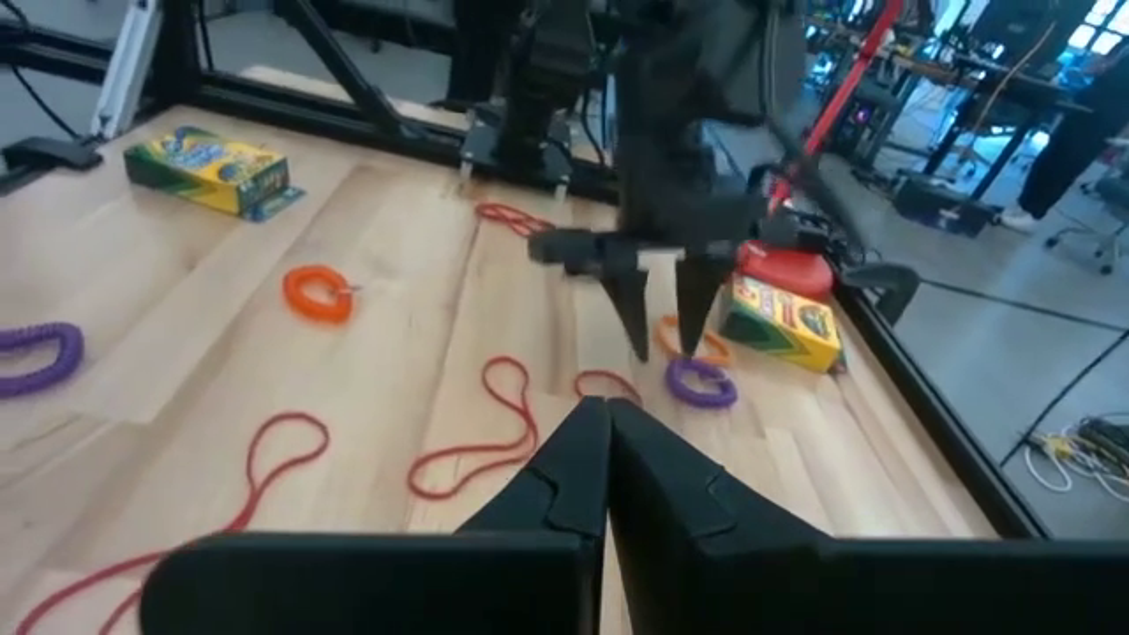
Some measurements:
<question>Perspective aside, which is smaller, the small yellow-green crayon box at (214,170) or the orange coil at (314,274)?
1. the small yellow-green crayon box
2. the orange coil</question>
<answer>2</answer>
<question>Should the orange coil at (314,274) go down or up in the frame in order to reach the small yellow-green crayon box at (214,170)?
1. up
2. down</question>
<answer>1</answer>
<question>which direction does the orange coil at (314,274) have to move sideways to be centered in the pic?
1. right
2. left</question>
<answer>1</answer>
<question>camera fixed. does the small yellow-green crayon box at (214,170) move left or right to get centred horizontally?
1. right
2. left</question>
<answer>1</answer>
